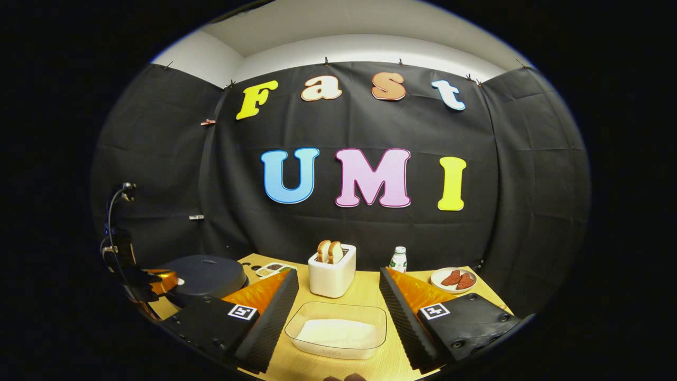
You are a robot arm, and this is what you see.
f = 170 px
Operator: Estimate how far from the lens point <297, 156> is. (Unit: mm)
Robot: 849 millimeters.
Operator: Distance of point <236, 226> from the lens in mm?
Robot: 839 millimeters.
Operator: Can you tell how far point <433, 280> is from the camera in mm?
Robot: 537 millimeters.
